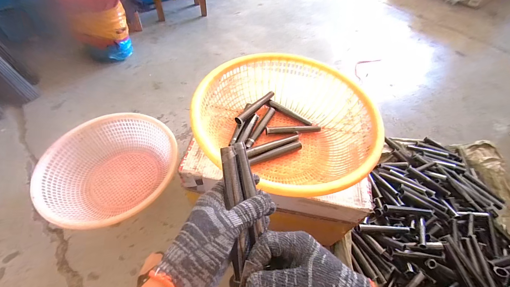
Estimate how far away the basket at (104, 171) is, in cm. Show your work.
Endpoints: (33, 207), (174, 136)
Real size: about 54.1 cm
Size in pixels = sqrt((174 - 33)^2 + (207 - 136)^2) = 158 px
Focal length: about 220 px
Depth = focal length * real size / size in pixels = 220 * 54.1 / 158 = 75.3 cm
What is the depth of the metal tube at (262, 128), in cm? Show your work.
Endpoints: (274, 108), (246, 147)
Real size: about 12.6 cm
Size in pixels = sqrt((274 - 246)^2 + (147 - 108)^2) = 48 px
Depth = focal length * real size / size in pixels = 220 * 12.6 / 48 = 57.8 cm
